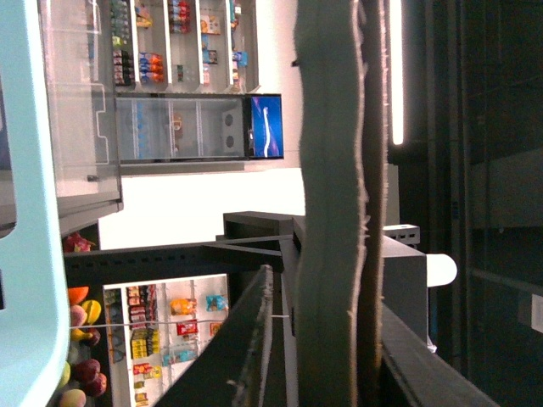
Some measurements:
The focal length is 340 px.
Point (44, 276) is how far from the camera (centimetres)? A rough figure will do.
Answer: 21
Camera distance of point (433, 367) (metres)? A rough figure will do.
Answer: 0.06
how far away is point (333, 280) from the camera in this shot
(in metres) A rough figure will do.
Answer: 0.07
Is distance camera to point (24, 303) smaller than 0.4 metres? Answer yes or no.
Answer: Yes.
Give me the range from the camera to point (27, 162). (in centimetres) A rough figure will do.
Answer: 20
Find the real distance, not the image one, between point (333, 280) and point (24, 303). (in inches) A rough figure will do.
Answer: 8
